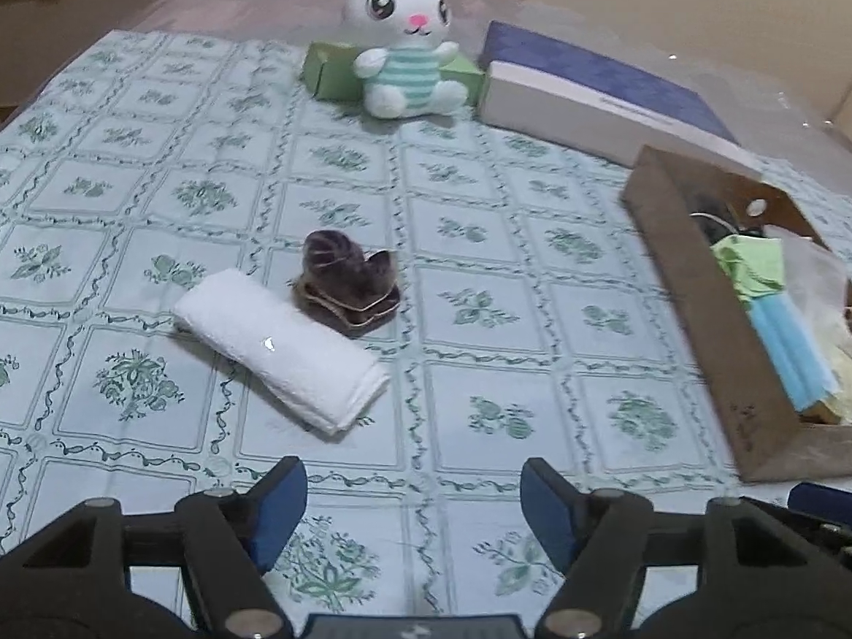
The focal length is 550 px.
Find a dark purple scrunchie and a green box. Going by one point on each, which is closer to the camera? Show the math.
Dark purple scrunchie: pixel (348, 296), depth ≈ 30.7 cm
Green box: pixel (330, 69), depth ≈ 51.2 cm
Comparison: 30.7 < 51.2
Answer: dark purple scrunchie
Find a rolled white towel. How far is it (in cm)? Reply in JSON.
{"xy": [282, 359], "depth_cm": 26.3}
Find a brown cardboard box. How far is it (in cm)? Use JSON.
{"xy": [707, 310], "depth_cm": 36.9}
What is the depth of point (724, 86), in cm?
107.5
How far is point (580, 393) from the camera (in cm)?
32.8
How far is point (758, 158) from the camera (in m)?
0.758
